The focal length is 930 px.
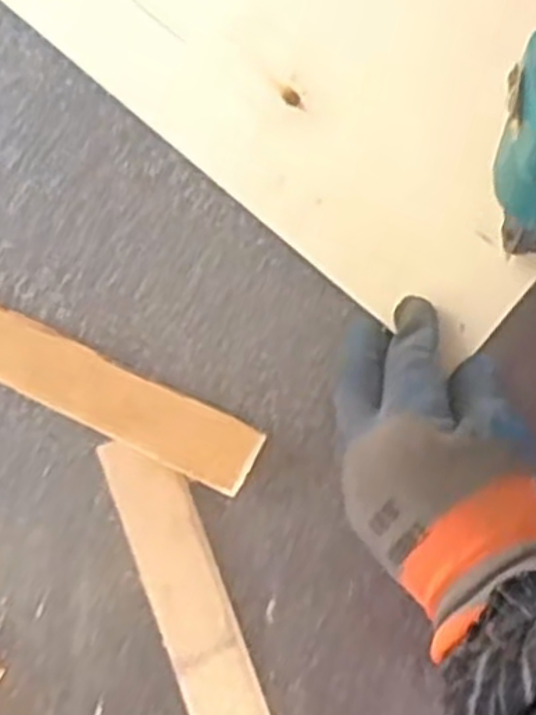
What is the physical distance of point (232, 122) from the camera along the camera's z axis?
0.51 m

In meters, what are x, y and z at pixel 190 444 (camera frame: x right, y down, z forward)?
(-0.037, 0.041, 0.481)

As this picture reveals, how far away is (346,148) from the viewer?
0.50 meters

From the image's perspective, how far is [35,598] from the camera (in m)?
0.53

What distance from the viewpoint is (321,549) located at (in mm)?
506

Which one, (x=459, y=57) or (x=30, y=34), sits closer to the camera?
(x=459, y=57)

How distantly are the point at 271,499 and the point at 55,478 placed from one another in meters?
0.11

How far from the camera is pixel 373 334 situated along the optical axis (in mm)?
481

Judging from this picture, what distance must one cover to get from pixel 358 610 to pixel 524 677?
14.5cm

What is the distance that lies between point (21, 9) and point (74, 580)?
1.043ft

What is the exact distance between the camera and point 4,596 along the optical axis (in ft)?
1.73

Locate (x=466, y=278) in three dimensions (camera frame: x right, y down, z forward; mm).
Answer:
(106, -42, 484)

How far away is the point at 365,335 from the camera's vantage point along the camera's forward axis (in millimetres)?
478

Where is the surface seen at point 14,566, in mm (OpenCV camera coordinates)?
(-129, 105, 526)

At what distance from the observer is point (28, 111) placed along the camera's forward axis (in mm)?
539

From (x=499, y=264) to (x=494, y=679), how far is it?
204mm

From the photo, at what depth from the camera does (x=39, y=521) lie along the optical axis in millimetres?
521

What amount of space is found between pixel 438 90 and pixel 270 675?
325 millimetres

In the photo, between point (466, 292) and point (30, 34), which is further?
point (30, 34)

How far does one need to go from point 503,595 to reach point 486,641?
0.02 metres
